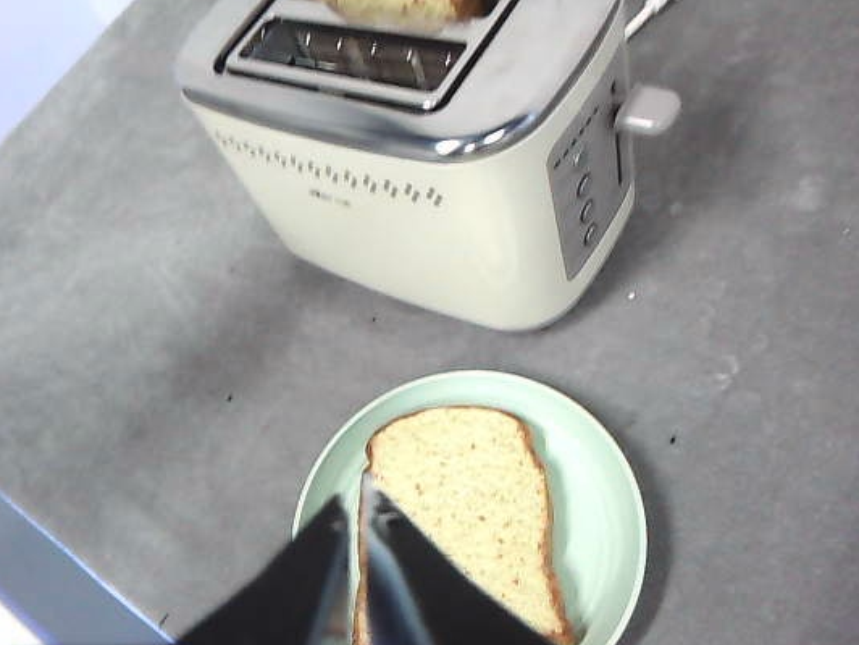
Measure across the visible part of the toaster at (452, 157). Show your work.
True size ≈ 25.1 cm
Endpoints: (225, 157), (632, 157)
Size in the image = 632 - 225 = 407 px
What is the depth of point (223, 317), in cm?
58.6
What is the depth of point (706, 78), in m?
0.536
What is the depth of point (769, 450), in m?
0.399
